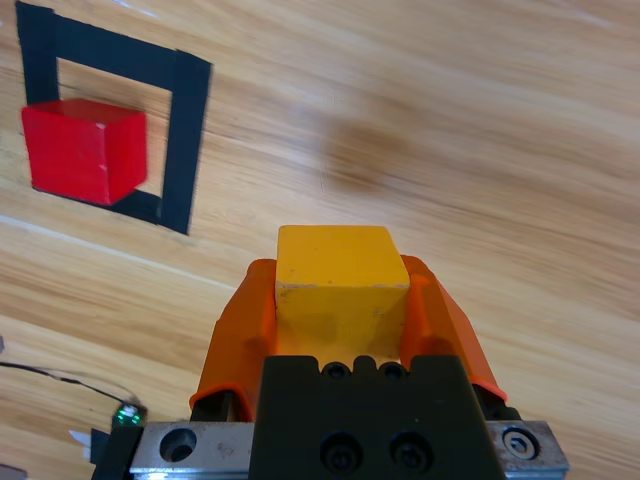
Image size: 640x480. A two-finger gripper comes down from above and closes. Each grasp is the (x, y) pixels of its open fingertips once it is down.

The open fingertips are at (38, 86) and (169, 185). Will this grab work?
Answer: Yes

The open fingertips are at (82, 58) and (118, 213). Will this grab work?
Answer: Yes

